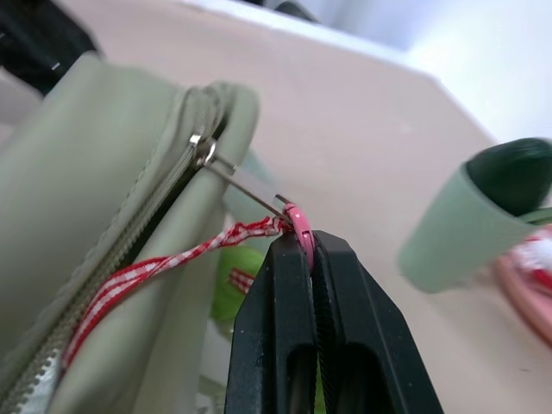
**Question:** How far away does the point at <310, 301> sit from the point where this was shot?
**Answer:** approximately 0.067 m

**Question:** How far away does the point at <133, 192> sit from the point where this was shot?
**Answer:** approximately 0.093 m

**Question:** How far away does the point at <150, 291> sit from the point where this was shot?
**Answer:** approximately 0.083 m

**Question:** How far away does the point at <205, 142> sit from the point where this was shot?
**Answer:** approximately 0.107 m

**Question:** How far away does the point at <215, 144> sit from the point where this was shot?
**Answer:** approximately 0.107 m

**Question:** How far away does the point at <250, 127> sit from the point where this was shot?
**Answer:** approximately 0.129 m

